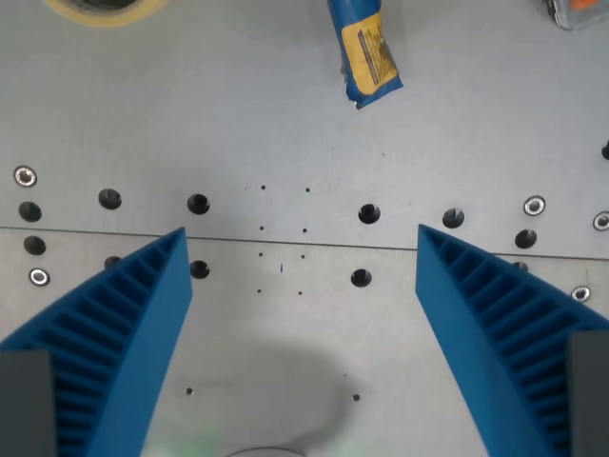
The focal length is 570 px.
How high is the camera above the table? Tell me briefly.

It's 0.438 m up.

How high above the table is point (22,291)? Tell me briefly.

Its height is 0.000 m.

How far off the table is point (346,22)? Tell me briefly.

Its height is 0.030 m.

